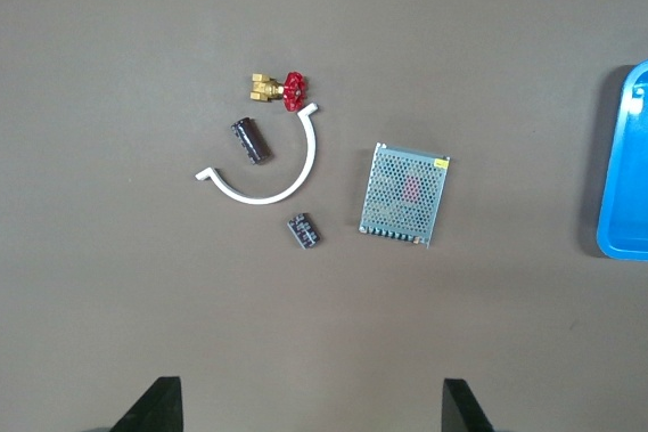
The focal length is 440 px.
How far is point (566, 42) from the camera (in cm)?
58.7
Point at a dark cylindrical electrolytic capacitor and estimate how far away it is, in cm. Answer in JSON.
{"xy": [248, 140], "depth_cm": 61.4}
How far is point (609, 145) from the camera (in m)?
0.610
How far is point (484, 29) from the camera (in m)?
0.589
